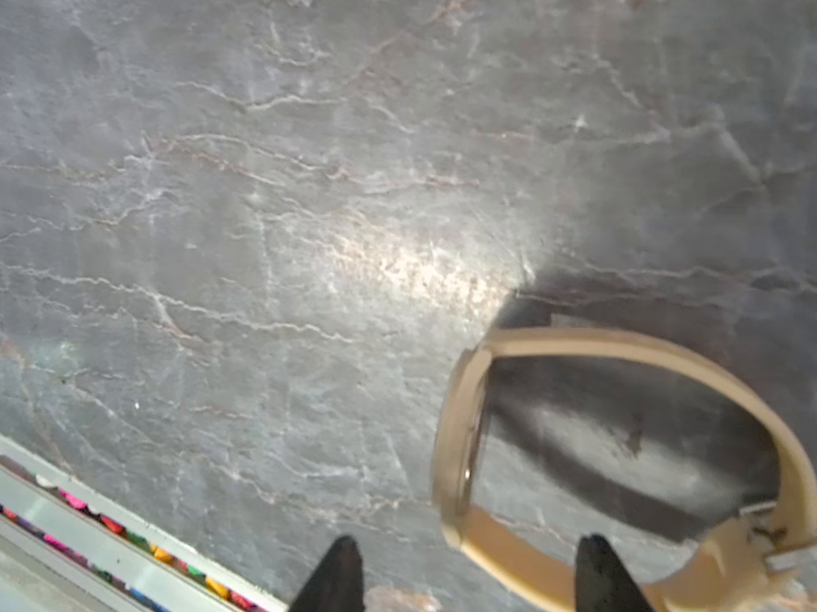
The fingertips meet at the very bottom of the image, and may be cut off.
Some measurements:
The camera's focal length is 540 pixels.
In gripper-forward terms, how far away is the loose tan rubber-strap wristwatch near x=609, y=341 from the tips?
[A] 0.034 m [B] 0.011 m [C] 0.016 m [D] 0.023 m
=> [A]
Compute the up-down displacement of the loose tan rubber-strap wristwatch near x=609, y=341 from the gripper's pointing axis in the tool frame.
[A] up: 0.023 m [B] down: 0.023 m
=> [A]
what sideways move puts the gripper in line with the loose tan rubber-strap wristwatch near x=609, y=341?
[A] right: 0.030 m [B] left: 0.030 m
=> [A]
